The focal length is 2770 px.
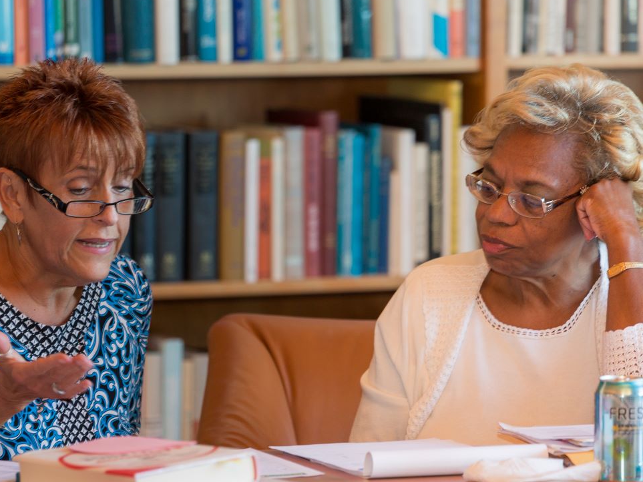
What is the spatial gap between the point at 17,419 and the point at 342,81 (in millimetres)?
2642

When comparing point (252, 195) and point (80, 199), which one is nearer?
point (80, 199)

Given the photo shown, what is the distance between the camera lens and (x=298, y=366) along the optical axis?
518cm

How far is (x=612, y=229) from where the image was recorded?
440 cm

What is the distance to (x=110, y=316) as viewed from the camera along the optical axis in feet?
15.4

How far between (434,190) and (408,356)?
168 centimetres

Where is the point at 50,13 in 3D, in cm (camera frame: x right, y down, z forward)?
(-55, -46, 559)

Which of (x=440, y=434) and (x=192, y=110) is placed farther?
(x=192, y=110)

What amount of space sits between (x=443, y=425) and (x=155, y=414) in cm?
163

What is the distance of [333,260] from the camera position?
6.16m

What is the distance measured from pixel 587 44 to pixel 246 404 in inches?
66.4

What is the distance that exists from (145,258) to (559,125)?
1.62 m

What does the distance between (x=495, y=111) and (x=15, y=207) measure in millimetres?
807

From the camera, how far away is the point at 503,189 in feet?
14.7

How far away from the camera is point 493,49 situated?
6154mm

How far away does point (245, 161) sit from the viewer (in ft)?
19.6

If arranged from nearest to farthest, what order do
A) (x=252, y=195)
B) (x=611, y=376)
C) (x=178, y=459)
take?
1. (x=178, y=459)
2. (x=611, y=376)
3. (x=252, y=195)

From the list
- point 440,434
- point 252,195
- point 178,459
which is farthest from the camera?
point 252,195

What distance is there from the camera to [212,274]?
19.8ft

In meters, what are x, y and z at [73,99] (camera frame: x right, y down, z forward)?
(-0.39, -0.22, 4.38)

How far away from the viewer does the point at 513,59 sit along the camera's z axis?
6212 mm

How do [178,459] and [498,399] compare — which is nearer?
[178,459]

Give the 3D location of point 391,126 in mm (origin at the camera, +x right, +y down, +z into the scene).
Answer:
(165, -269, 6509)
